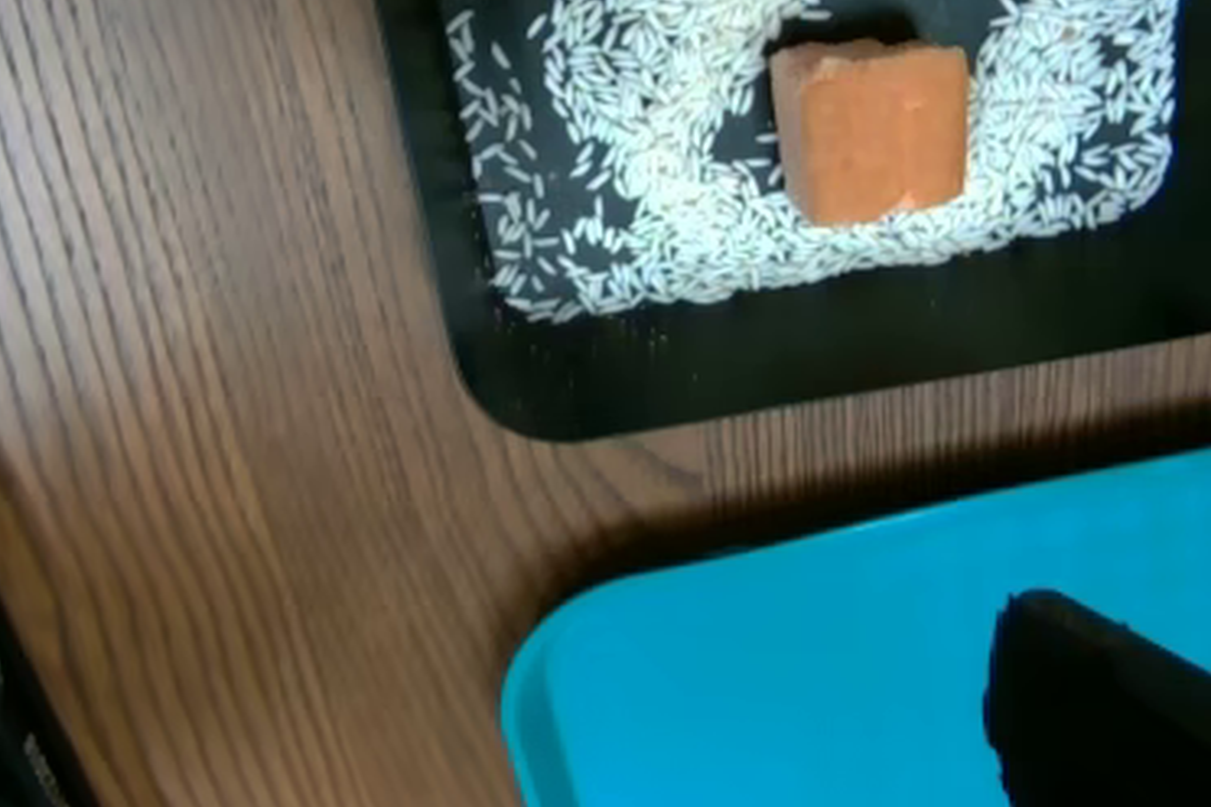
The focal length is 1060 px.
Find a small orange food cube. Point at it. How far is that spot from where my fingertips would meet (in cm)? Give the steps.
Where the fingertips would meet: at (481, 632), depth: about 9.5 cm
Small orange food cube: at (867, 95), depth: about 22.1 cm
Ahead = object depth - fingertip depth = 22.1 - 9.5 = 12.6 cm
Right of the fingertips: about 7.9 cm
Down from the fingertips: about -6.8 cm
Distance = sqrt(ahead^2 + right^2 + down^2) = sqrt(12.6^2 + 7.9^2 + (-6.8)^2) = 16.4 cm
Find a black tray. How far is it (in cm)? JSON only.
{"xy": [1163, 274], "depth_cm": 26.2}
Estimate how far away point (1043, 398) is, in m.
0.283
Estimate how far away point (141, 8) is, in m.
0.233
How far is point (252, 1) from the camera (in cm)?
23.3
